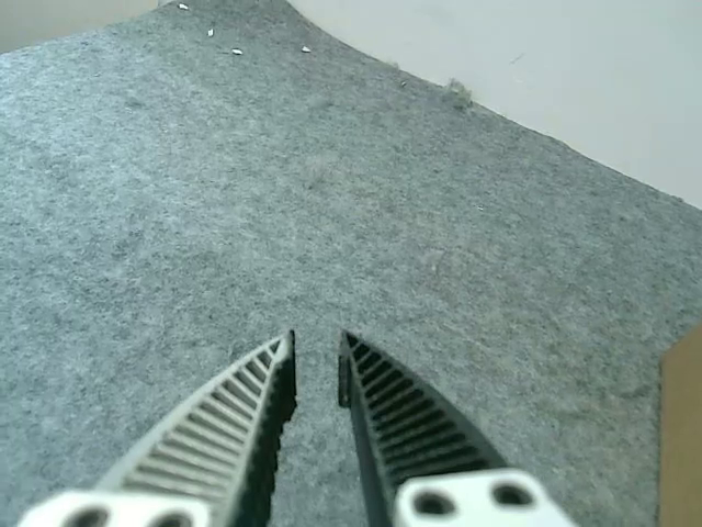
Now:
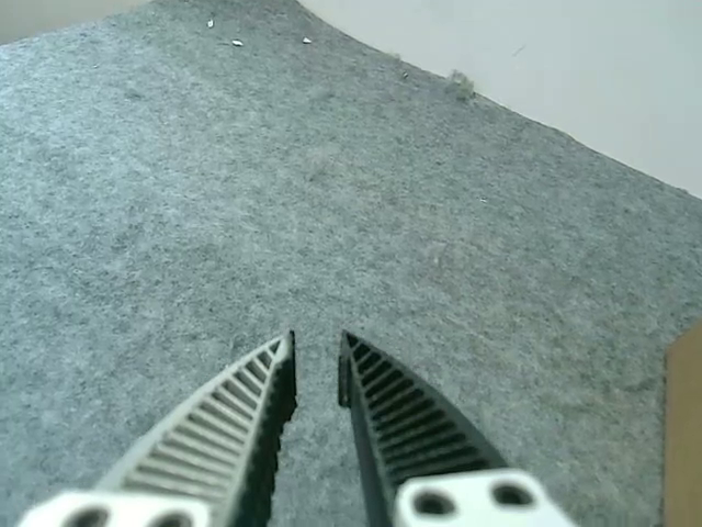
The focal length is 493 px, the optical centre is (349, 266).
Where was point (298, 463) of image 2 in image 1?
[297, 470]
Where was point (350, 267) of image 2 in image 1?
[348, 274]
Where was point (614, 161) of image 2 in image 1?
[610, 170]
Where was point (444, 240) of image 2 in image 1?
[442, 248]
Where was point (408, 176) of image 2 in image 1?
[406, 184]
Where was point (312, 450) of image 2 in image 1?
[310, 456]
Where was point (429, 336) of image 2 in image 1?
[426, 343]
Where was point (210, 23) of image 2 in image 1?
[210, 32]
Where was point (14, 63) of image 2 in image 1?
[16, 71]
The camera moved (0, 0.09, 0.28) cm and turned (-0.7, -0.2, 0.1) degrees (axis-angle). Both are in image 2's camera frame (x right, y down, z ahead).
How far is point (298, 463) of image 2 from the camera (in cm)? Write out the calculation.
Same point in image 1: (297, 470)
Lens distortion: small
With the camera's turn undone = (297, 470) rotated by (0.7, 0.2, -0.1) degrees = (299, 463)
Shift in x = 299 - 298 = 1 px, too small to triangulate
Depth ~ 21.2 cm
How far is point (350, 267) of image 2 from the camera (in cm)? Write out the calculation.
Same point in image 1: (348, 274)
Lens distortion: small
With the camera's turn undone = (348, 274) rotated by (0.7, 0.2, -0.1) degrees = (350, 268)
Shift in y = 268 - 267 = 1 px, too small to triangulate
Depth ~ 29.5 cm
